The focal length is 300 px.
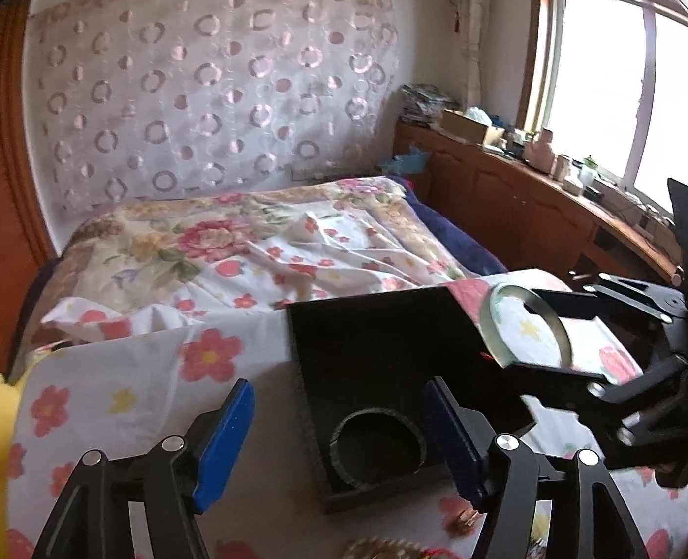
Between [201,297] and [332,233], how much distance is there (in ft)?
1.517

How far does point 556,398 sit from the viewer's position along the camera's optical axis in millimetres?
102

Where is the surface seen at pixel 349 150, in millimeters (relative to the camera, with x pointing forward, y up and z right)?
(1935, 882, 36)

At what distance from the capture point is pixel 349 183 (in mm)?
1279

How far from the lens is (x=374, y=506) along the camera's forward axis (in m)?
0.144

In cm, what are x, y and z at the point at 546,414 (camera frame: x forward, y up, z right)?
(19.8, -11.1, 17.5)

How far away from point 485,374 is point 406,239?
0.805 meters

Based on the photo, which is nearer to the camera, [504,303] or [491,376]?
[491,376]

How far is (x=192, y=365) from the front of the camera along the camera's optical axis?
214mm

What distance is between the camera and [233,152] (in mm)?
1667

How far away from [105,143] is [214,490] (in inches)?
78.67

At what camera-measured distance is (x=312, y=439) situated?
4.97 inches

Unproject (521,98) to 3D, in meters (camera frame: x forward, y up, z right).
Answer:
(1.409, 1.163, 1.103)

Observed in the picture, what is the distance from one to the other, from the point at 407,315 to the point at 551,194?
1306mm

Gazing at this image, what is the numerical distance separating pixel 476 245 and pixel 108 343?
3.428 ft

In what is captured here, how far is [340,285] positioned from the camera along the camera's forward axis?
68.2 centimetres

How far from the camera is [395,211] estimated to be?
1.114 m

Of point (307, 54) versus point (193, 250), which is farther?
point (307, 54)

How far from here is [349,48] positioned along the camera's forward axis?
59.28 inches

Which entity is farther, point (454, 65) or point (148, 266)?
point (454, 65)

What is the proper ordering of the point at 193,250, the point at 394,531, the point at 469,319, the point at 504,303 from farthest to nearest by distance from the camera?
the point at 193,250 → the point at 504,303 → the point at 469,319 → the point at 394,531

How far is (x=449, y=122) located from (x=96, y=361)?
1916 millimetres

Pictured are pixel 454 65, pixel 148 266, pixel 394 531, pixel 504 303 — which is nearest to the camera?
pixel 394 531
